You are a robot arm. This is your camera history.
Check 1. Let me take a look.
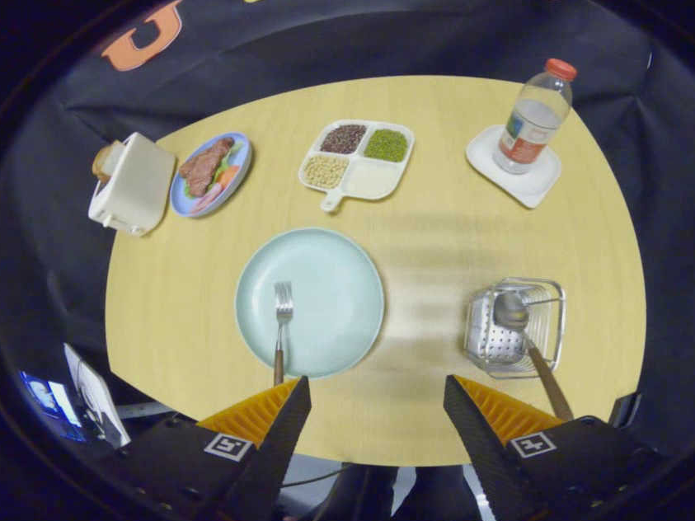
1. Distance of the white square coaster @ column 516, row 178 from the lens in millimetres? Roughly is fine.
310 millimeters
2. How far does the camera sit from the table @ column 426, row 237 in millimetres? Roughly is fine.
327 millimeters
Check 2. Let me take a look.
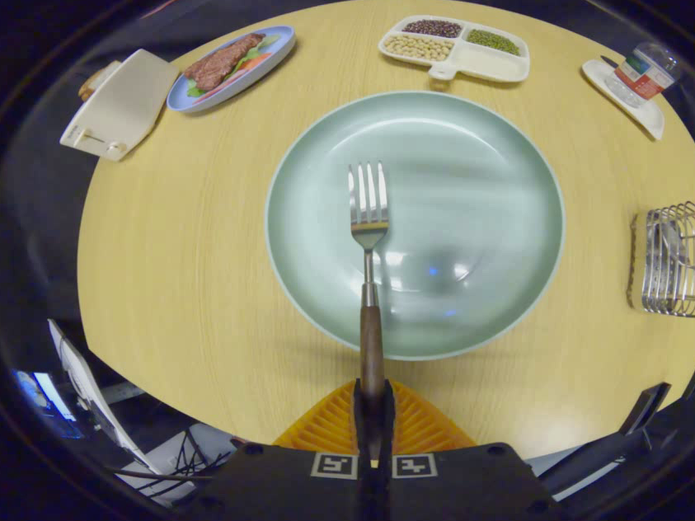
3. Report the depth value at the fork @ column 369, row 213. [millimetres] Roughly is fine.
175 millimeters
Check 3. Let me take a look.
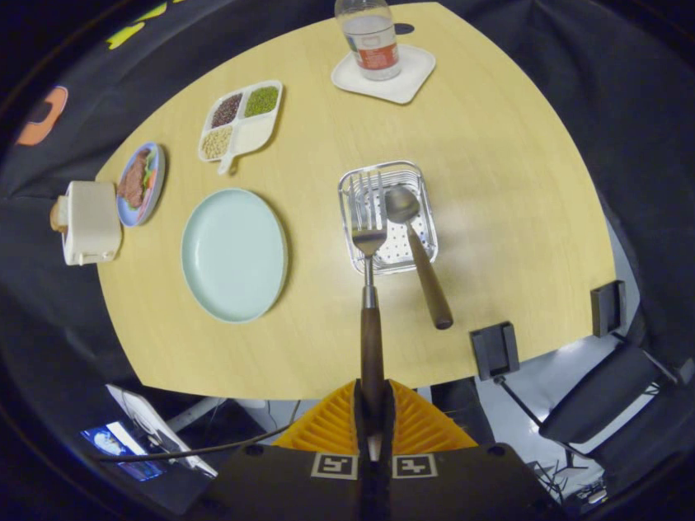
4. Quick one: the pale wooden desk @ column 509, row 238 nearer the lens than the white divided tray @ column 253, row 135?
yep
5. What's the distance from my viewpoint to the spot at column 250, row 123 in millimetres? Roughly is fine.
349 millimeters
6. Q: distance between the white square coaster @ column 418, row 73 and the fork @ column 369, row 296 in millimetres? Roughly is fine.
361 millimeters
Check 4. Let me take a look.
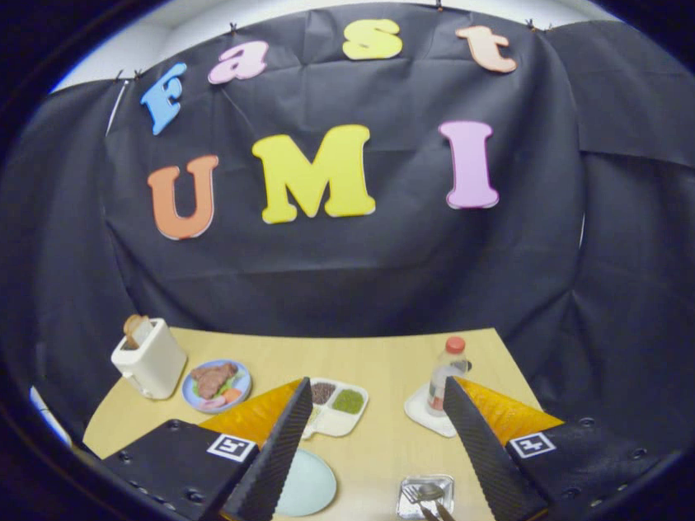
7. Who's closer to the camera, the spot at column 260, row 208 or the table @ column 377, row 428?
the table @ column 377, row 428
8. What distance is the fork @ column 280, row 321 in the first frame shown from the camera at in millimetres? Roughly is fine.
333 millimeters
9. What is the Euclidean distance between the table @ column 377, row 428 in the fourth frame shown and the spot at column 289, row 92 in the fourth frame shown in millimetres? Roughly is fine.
1015 millimeters
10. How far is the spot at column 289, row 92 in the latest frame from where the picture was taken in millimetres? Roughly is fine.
641 millimeters
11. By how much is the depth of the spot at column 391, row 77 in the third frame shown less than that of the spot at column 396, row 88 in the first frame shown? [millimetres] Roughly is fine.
148 millimeters
